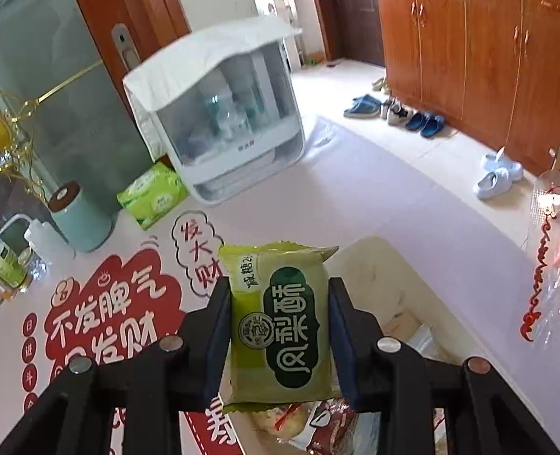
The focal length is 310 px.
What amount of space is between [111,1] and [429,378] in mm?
688

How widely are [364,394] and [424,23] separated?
201.8 centimetres

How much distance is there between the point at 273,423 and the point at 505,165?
1.699 meters

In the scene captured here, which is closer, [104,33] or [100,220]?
[104,33]

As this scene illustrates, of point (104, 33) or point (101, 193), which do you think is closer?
point (104, 33)

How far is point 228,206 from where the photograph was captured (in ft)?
1.919

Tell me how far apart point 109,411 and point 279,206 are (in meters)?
0.500

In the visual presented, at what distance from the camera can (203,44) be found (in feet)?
1.355

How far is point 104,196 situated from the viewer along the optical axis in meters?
0.668

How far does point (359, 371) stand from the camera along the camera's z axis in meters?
0.074

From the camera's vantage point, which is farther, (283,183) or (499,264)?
(283,183)

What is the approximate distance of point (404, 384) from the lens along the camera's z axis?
0.063 m

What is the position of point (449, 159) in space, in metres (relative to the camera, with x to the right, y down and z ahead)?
(0.984, -0.380, 1.556)

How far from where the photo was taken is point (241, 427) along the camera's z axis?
0.253 meters

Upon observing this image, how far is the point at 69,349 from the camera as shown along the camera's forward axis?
0.430 m

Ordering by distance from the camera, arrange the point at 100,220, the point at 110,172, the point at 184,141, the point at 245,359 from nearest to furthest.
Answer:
the point at 245,359 < the point at 184,141 < the point at 100,220 < the point at 110,172

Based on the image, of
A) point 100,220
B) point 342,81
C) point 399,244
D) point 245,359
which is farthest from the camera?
point 342,81

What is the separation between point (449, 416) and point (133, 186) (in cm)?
64.3

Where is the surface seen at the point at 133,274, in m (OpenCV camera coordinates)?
(-0.272, 0.090, 0.521)

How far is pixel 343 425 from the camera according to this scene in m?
0.251

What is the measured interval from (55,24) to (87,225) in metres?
0.435

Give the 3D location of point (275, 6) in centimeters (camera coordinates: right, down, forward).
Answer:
(-3.6, -219.2, 248.2)

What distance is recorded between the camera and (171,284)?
19.18 inches
